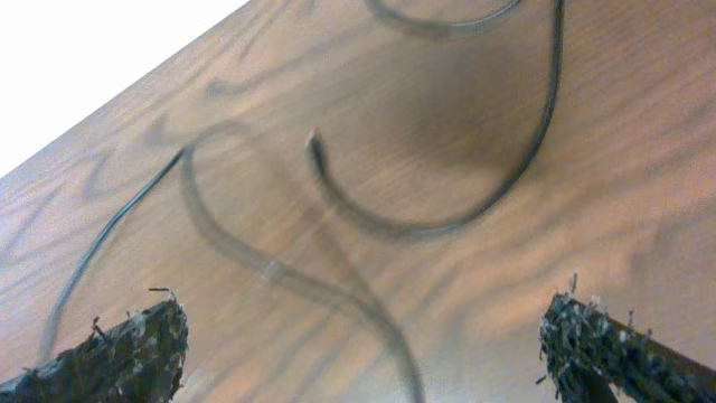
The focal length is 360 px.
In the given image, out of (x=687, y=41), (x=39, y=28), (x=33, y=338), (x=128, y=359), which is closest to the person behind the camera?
(x=128, y=359)

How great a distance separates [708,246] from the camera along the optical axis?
19.0 centimetres

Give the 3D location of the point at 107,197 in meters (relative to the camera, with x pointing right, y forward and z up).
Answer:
(-0.243, 0.355, 0.002)

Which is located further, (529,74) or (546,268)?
(529,74)

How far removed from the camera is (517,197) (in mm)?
228

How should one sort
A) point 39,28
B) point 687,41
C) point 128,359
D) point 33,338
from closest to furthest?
point 128,359
point 687,41
point 39,28
point 33,338

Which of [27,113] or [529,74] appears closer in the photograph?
[529,74]

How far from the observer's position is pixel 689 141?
7.97 inches

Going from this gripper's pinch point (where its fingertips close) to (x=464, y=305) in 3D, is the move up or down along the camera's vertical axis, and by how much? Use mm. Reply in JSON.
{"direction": "down", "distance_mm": 30}

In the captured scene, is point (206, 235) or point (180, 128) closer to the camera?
point (206, 235)

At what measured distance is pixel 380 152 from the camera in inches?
10.45

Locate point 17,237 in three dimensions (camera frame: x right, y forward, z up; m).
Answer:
(-0.367, 0.392, -0.041)

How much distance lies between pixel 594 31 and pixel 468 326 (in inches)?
8.07

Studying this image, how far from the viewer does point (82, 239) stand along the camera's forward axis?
0.356 m

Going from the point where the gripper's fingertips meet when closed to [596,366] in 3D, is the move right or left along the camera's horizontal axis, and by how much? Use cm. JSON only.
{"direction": "right", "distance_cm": 5.1}

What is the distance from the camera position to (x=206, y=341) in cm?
28.3

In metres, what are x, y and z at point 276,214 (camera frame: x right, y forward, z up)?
(-0.061, 0.285, -0.011)

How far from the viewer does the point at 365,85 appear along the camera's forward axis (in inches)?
11.08

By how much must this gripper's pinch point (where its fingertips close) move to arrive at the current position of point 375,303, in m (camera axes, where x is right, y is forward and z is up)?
(0.014, 0.149, -0.035)

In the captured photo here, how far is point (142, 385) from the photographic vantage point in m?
0.081

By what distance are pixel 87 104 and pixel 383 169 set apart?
33.9 centimetres

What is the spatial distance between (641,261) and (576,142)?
0.250 ft

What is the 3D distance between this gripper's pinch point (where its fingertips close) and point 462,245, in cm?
15.4

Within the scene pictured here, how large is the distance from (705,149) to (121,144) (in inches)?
18.18

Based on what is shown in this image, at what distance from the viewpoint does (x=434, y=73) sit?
26.4cm

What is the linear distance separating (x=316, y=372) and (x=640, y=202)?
22.7 cm

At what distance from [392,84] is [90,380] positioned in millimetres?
254
